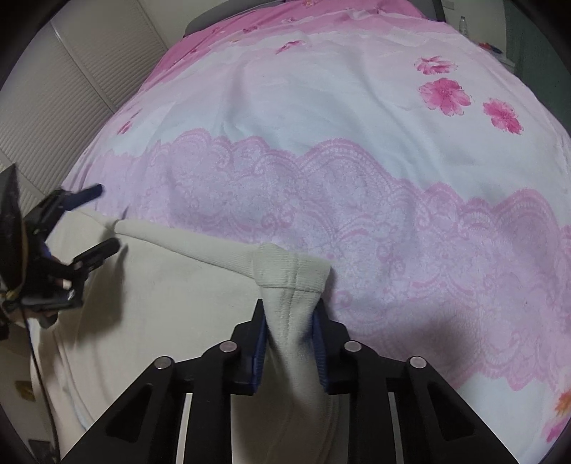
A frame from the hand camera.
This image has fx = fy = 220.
What's the camera's distance to the spot at (318, 305)? Around 10.3 centimetres.
distance from camera to the spot at (146, 263)? Estimated at 16.1 centimetres.
What's the distance between the spot at (275, 166) and the spot at (295, 392)? Around 13.3 centimetres.
Is the spot at (365, 336) at a shallower depth than the spot at (137, 190)? (Y/N) Y
How far apart, point to point, are the spot at (318, 305) and the spot at (365, 336)? It comes to 2.8 centimetres.
